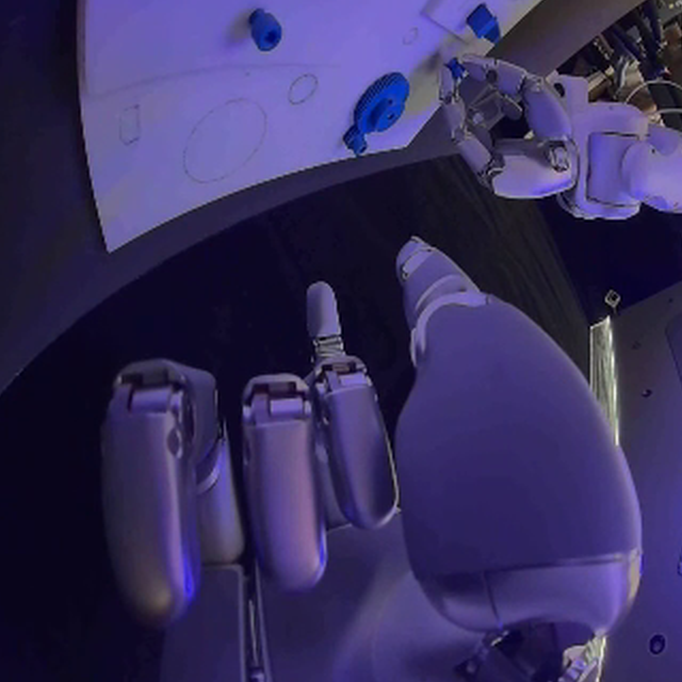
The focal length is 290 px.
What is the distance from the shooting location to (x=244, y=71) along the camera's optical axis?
0.140 m

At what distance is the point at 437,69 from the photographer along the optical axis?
0.813 ft

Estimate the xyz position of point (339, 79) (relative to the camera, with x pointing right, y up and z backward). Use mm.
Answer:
(-8, 165, -195)

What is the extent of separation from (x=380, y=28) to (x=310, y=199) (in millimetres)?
217

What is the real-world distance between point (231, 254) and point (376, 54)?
21.2 centimetres

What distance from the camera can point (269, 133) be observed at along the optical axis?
0.204m

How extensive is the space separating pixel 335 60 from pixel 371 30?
0.104 ft

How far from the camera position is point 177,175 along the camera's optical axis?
0.574ft

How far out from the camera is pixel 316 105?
0.209 m

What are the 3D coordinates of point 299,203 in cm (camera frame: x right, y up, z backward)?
(-5.7, 14.0, -35.7)

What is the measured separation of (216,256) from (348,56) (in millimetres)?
201

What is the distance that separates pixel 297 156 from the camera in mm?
257

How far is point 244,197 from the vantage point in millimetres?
281

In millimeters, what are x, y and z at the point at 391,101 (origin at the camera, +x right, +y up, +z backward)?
(40, 184, -236)

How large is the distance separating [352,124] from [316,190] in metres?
0.121

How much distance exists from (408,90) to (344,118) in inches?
2.68

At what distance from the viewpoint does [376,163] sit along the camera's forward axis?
1.409ft

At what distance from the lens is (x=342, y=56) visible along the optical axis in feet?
0.567
